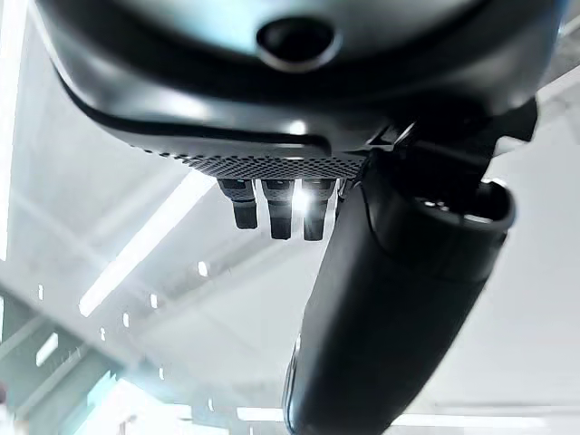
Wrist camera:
**what is distance of the surface at (182, 122) to the camera**
Approximately 62mm

**distance from camera to the surface at (414, 258)?**
Approximately 59mm

**Tell me how far it is between the surface at (347, 333) and the surface at (395, 371).**
Approximately 15mm

**Could you work out the distance between the surface at (364, 378) and the surface at (249, 189)?**
Approximately 107mm

**Under 40mm from the camera, the surface at (347, 333)? True or false?**
False

**is the camera less than 62mm away from the surface at (249, 189)
True or false?**
False

